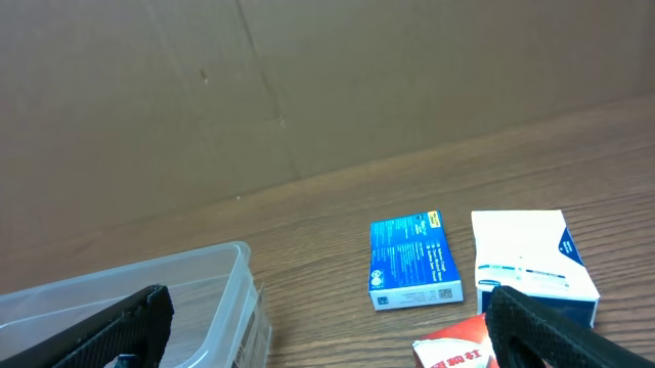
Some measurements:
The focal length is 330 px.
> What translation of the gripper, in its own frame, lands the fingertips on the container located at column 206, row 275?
Move 11.6 cm to the left, 14.3 cm down and 18.1 cm forward.
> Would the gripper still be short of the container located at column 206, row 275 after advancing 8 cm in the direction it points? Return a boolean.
True
